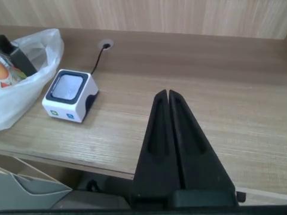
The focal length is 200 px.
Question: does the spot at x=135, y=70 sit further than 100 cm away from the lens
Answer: no

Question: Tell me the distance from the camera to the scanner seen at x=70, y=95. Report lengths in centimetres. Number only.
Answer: 45

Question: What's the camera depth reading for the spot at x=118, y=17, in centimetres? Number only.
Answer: 64

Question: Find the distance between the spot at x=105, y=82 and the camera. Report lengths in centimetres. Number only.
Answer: 54

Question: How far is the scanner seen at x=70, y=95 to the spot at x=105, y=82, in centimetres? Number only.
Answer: 12

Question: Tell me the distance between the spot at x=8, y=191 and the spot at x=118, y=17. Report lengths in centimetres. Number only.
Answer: 111

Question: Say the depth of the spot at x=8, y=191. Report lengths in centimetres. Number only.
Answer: 110

